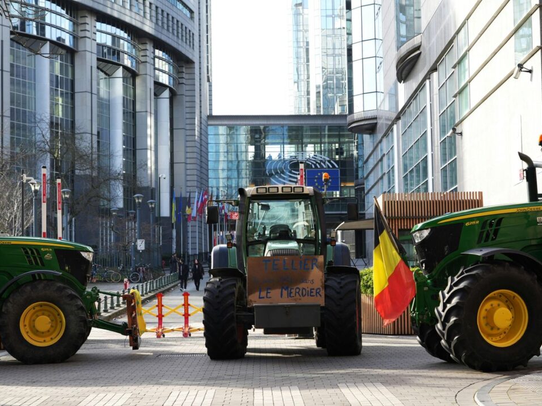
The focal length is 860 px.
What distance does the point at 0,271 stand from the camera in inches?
569

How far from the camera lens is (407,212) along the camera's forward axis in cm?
2468

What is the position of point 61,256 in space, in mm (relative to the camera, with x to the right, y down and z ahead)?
(-3561, 910, 14668)

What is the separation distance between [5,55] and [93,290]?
62.0 metres

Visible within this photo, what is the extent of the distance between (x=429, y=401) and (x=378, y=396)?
25.9 inches

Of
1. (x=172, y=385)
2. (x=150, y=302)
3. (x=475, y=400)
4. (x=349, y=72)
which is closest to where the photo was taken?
(x=475, y=400)

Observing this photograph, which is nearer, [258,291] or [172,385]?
[172,385]

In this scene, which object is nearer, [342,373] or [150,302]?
[342,373]

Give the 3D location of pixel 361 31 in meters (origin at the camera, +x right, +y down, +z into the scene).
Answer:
(6.42, -12.19, 61.15)

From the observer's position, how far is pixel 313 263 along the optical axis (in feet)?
43.8

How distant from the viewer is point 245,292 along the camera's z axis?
46.7ft

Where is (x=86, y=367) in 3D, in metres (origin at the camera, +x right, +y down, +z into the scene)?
(-2.82, 2.52, 13.24)

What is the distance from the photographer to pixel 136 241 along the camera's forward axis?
189 feet

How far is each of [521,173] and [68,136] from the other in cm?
4591

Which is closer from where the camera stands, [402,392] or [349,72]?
[402,392]

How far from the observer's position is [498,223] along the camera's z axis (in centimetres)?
1118

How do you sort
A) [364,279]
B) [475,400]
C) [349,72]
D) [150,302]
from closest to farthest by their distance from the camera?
1. [475,400]
2. [364,279]
3. [150,302]
4. [349,72]

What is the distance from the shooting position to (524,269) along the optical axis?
10.8m

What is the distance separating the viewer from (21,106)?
76710 mm

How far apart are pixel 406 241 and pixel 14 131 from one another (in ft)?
186

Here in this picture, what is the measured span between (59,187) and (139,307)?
63.3ft

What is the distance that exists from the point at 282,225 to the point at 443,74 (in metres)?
22.1

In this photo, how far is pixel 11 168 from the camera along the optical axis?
171 ft
